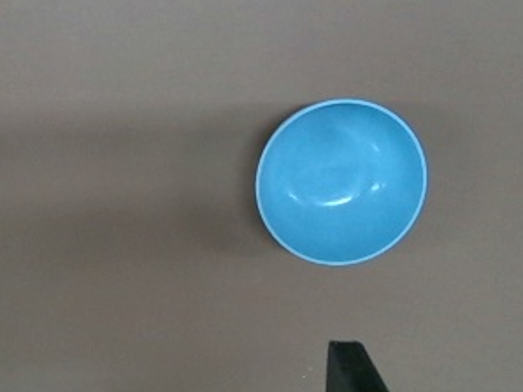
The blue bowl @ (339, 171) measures 5 in across.
